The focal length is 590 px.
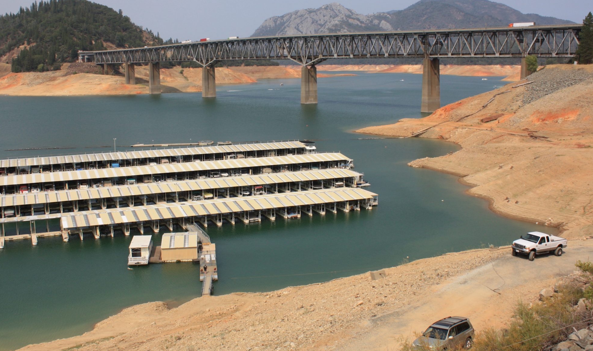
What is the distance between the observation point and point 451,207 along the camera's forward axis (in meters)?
58.3

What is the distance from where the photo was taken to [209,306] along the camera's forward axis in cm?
3244

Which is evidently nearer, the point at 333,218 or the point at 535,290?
the point at 535,290

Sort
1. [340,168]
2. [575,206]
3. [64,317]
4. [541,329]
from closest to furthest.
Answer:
1. [541,329]
2. [64,317]
3. [575,206]
4. [340,168]

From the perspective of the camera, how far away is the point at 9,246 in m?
46.6

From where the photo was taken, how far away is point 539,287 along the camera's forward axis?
2794cm

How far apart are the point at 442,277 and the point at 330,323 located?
8012 millimetres

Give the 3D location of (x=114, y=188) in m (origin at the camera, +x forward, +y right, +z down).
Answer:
(55.38, -17.23, 1.19)

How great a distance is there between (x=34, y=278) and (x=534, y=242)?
105 ft

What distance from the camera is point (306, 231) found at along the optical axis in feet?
168

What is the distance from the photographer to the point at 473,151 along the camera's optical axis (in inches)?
3153

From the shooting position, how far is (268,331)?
25780mm

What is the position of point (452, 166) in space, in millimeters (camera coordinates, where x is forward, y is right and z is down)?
(77352, 20210, -1093)

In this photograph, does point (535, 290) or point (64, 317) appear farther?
point (64, 317)

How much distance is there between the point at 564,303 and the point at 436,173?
5533cm

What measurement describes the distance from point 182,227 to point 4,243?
14293mm

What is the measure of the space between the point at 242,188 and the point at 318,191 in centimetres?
775

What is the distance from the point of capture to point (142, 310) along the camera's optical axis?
3319 cm

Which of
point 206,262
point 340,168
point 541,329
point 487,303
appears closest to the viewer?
point 541,329

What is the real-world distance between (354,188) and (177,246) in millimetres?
24696

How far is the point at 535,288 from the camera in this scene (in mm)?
27967

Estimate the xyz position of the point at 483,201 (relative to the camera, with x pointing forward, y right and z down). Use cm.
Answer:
(6071, 1892, 264)

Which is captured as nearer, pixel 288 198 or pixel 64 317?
pixel 64 317
